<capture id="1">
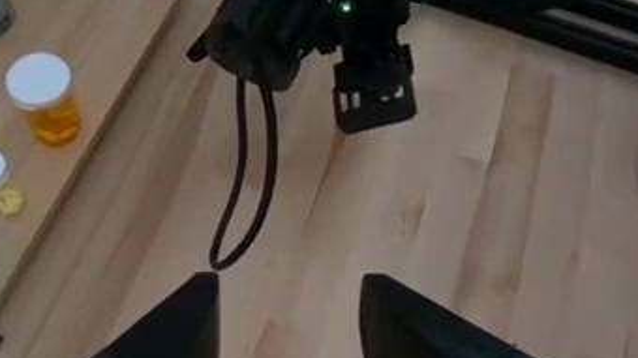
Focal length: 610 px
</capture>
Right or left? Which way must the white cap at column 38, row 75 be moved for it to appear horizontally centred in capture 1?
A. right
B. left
A
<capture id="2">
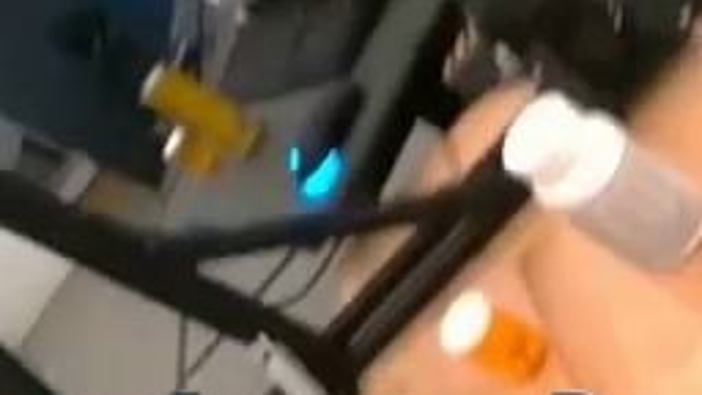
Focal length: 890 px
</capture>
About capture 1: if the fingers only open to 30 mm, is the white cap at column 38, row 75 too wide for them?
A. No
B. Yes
B
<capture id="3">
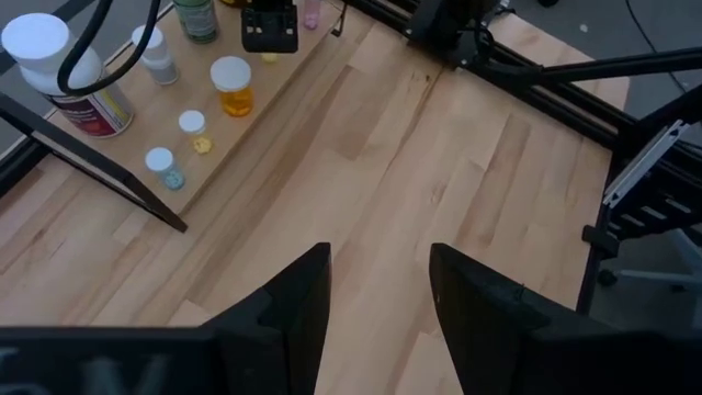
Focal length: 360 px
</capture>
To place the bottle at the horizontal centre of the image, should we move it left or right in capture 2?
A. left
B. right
A
